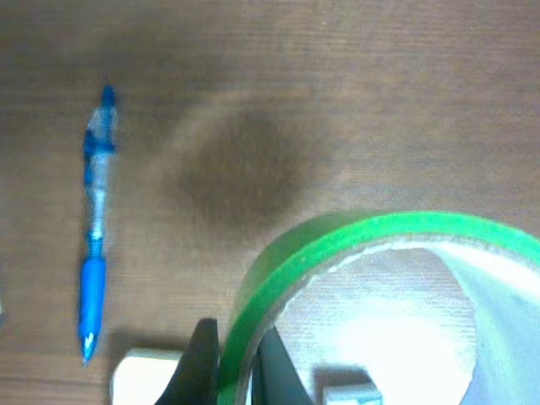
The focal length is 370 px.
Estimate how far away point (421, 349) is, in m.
0.205
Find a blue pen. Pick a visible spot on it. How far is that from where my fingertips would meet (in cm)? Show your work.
Where the fingertips would meet: at (236, 335), depth ≈ 9.5 cm
Blue pen: at (99, 150), depth ≈ 18.7 cm
Ahead = object depth - fingertip depth = 18.7 - 9.5 = 9.2 cm
Right of the fingertips ≈ -7.1 cm
Down from the fingertips ≈ -6.1 cm
Total distance = √(ahead² + right² + down²) = √(9.2² + (-7.1)² + (-6.1)²) = 13.1 cm
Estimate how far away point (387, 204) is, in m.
0.199
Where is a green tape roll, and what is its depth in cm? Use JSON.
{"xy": [269, 277], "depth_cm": 7.4}
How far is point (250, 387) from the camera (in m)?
0.077
